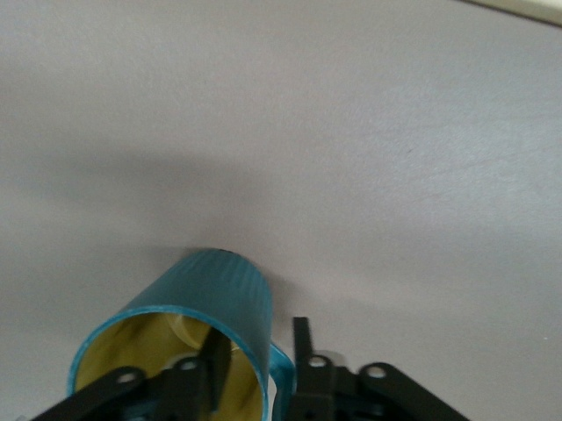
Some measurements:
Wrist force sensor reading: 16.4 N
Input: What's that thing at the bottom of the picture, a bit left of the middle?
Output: It's a mug lying on its side, blue-green outside and yellow inside.
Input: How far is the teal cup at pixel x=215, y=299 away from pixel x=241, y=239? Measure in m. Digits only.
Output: 0.073
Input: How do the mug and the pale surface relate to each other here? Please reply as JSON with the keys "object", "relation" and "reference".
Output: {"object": "mug", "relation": "on", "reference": "pale surface"}
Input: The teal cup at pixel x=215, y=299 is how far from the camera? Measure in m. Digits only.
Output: 0.147
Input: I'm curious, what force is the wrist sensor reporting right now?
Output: The wrist sensor is reporting 16.4 N.
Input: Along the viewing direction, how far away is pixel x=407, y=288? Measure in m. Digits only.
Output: 0.223
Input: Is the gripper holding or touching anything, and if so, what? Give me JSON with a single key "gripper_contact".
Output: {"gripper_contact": "mug"}
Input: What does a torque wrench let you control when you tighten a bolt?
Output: How much torque is applied
